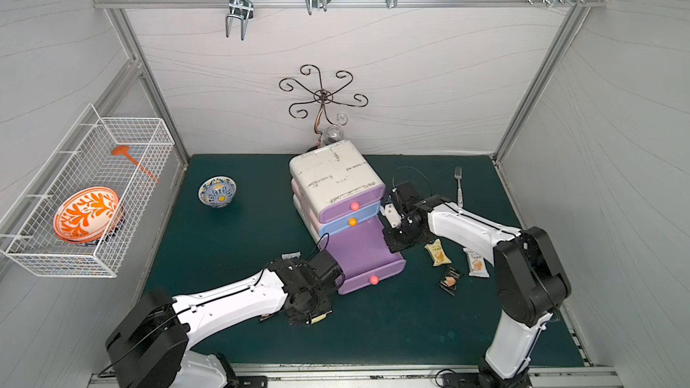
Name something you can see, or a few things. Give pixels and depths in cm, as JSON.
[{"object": "black cookie packet", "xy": [449, 283], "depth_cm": 91.0}, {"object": "orange patterned plate", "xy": [90, 213], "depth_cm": 65.2}, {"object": "brown wire mug tree", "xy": [325, 99], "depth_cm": 94.3}, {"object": "blue patterned bowl", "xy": [216, 191], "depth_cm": 110.3}, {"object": "orange spatula", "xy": [122, 149], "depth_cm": 79.4}, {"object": "metal fork", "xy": [458, 172], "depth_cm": 119.7}]
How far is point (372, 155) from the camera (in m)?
1.256
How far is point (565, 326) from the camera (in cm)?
85.6
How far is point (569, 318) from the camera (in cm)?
91.6
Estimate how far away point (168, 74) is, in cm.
99.6
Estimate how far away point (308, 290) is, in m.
0.610
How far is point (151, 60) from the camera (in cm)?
96.1
